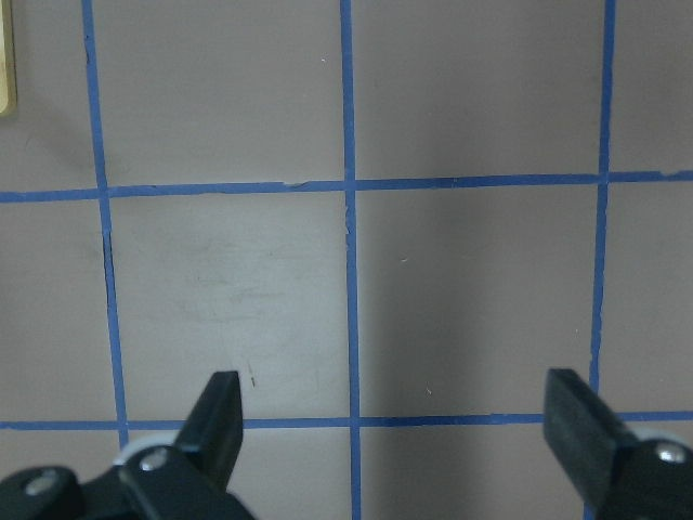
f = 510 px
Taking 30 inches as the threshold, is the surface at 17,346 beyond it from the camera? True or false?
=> false
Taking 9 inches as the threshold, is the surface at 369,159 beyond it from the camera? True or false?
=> true
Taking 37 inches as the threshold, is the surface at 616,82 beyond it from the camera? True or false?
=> false
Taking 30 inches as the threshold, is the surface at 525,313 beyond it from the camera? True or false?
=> false
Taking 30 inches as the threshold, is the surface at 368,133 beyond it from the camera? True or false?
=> false
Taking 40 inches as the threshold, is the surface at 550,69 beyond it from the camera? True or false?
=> false
